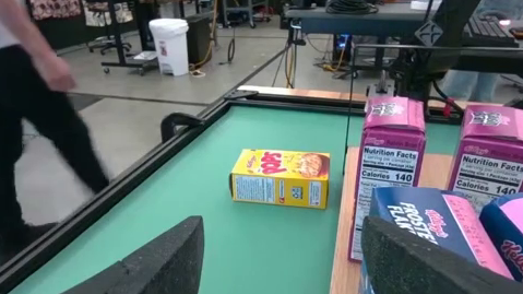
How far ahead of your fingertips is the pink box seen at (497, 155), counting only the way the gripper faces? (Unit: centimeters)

10.6 cm

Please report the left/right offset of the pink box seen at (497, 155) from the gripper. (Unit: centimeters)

right by 13.7 cm

